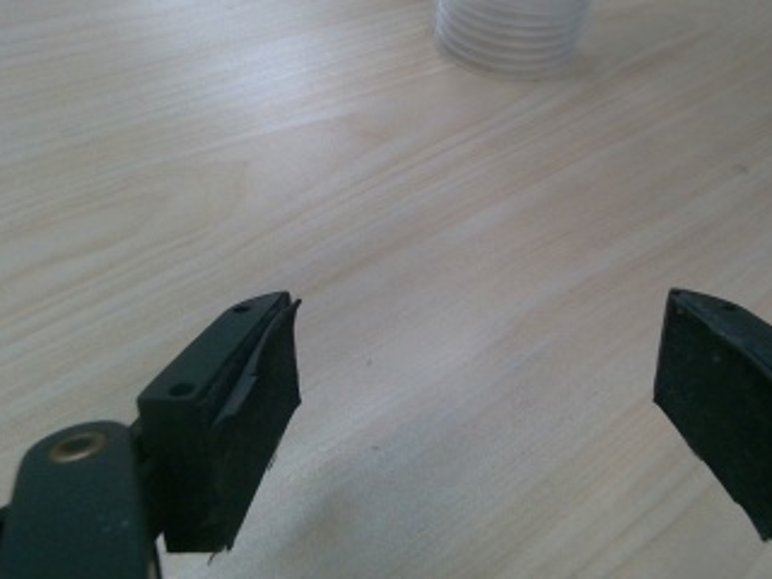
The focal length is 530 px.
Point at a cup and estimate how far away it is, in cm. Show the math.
Pixel: (510, 37)
Edge pixels: (437, 39), (577, 39)
Apparent size = 577 − 437 = 140 px
Physical size ≈ 6.2 cm
Distance from the camera = focal length × physical size / apparent size = 530 × 6.2 / 140 = 23.5 cm
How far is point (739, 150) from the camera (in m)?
0.223
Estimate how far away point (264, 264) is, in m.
0.168
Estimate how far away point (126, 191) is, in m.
0.179
